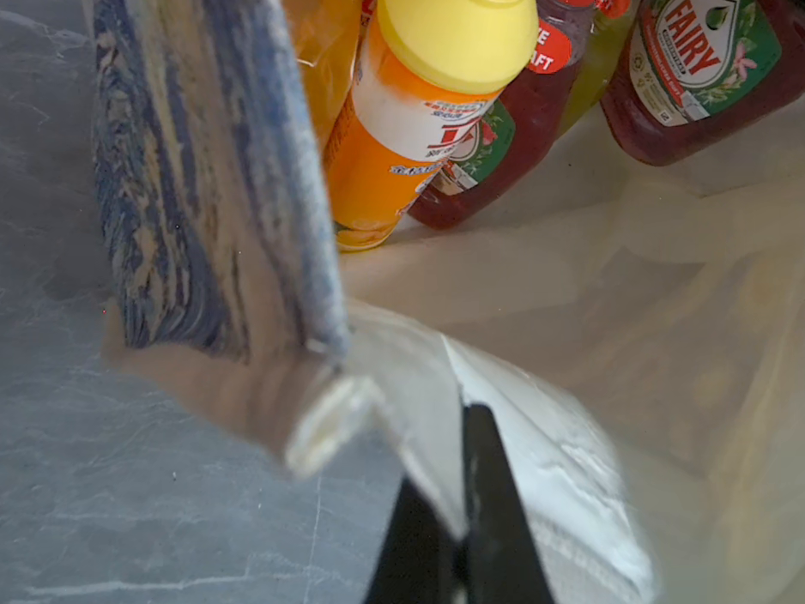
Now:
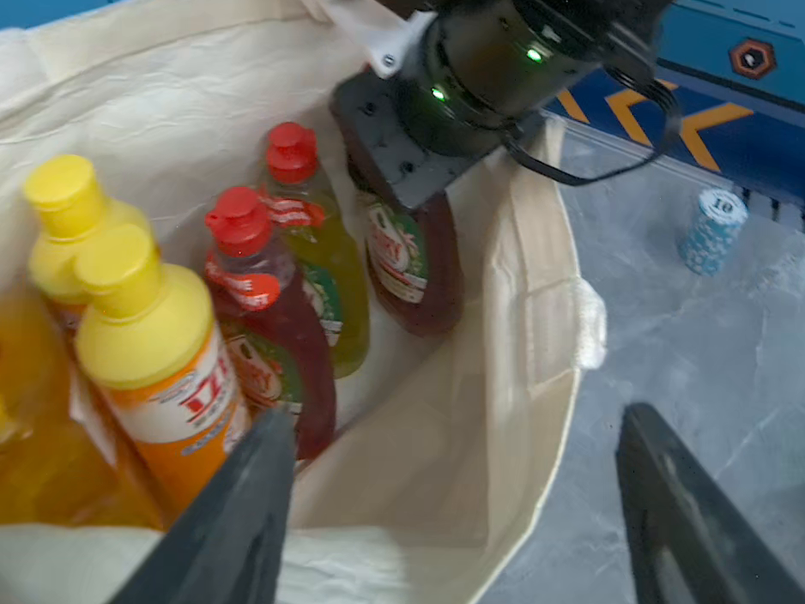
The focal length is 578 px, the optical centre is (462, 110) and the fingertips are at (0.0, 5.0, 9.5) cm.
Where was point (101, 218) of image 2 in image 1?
out of view
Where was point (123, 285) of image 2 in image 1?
out of view
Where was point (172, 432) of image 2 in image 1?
[404, 145]
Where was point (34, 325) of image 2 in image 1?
out of view
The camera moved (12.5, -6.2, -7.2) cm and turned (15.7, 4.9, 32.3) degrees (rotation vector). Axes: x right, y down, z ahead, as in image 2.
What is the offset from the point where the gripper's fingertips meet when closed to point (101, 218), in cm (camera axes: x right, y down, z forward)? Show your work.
Match in image 1: out of view, so can't triangulate
Depth by eye ≈ 26.8 cm
Right of the camera ≈ -16.7 cm
Down from the camera ≈ 4.7 cm
Offset = (right, down, depth) - fingertips = (-16.7, 4.7, 26.8) - (0.0, 5.0, 9.5) = (-16.7, -0.3, 17.3) cm
Is that point where the fingertips would close? no
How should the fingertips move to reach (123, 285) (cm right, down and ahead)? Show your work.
Match in image 1: out of view, so can't triangulate
Depth by eye ≈ 23.0 cm
Right of the camera ≈ -13.5 cm
Down from the camera ≈ 6.5 cm
Offset = (right, down, depth) - fingertips = (-13.5, 6.5, 23.0) - (0.0, 5.0, 9.5) = (-13.5, 1.5, 13.5) cm
Is that point where the fingertips would close? no
